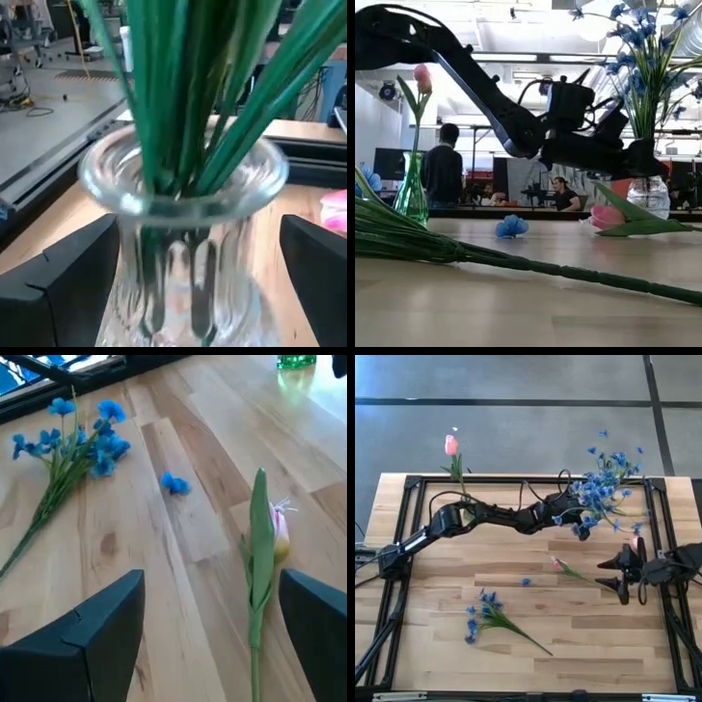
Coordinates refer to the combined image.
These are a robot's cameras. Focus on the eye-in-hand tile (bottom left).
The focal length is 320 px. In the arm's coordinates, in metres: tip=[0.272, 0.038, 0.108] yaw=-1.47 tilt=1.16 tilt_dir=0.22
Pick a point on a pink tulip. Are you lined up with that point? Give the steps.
Pink tulip: at (263, 548)
Where the gripper would land if it went straight down: (257, 694)
Error right in the image ≈ 0.021 m
Error up in the image ≈ 0.088 m
Image right, in the arm's axes = (cos(yaw), sin(yaw)) = (cos(-1.47), sin(-1.47)) = (0.101, -0.995)
Image up, in the arm's axes = (-sin(yaw), cos(yaw)) = (0.995, 0.101)
Move = error right × image right + error up × image up = 0.021 × (0.101, -0.995) + 0.088 × (0.995, 0.101) = (0.090, -0.012) m
Goal = tip + move = (0.272, 0.038) + (0.090, -0.012) = (0.362, 0.026) m
Distance to move = √(0.090² + (-0.012)²) = 0.091 m
Lined up (within 0.02 m)? 0.091 ≥ 0.02, so no
